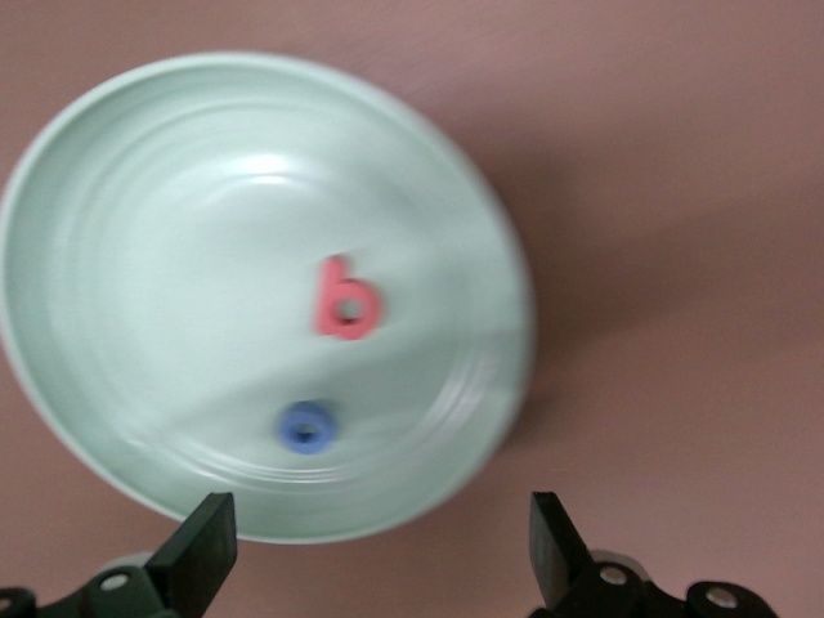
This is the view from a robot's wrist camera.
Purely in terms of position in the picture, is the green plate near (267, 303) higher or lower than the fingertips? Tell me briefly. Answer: The green plate near (267, 303) is higher in the picture.
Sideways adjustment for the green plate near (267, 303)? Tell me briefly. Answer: Approximately 0.051 metres to the left.
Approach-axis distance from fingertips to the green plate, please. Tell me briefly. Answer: 0.046 metres or so.
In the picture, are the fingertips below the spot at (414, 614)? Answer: No.
